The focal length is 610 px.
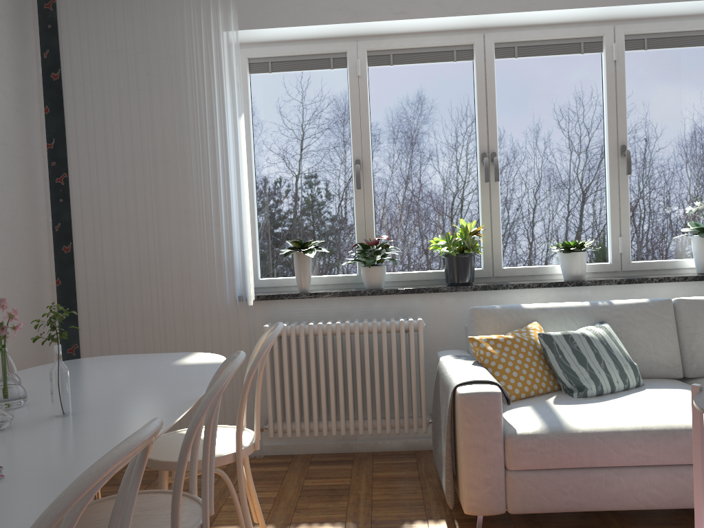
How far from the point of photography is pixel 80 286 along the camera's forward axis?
3.48 m

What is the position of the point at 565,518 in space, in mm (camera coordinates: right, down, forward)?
(898, 1023, 2563)

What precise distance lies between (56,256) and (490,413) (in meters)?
2.66

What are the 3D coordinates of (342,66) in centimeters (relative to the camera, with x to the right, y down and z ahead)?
(-6, -126, 369)

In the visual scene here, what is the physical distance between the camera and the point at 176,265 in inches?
136

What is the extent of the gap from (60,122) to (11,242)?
80 centimetres

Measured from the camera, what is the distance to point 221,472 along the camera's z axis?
78.1 inches

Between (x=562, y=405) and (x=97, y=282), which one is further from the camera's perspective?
(x=97, y=282)

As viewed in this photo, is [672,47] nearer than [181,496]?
No

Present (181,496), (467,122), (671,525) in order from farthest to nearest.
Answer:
(467,122) → (671,525) → (181,496)

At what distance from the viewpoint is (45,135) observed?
11.6 feet

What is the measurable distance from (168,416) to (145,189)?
2.21m

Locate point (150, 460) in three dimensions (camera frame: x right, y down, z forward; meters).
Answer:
(-0.66, 0.61, 1.99)

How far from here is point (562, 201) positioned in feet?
12.1

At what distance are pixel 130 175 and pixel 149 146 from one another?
0.20 metres

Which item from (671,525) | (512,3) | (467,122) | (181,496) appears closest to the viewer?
(181,496)

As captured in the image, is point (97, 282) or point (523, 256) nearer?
point (97, 282)

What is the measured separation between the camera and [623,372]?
2793 mm

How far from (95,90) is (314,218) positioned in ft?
4.70

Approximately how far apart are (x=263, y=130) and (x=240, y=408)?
220cm

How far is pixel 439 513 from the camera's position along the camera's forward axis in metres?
2.67

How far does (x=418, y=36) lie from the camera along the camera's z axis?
12.0 feet

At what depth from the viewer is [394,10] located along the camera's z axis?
11.2ft
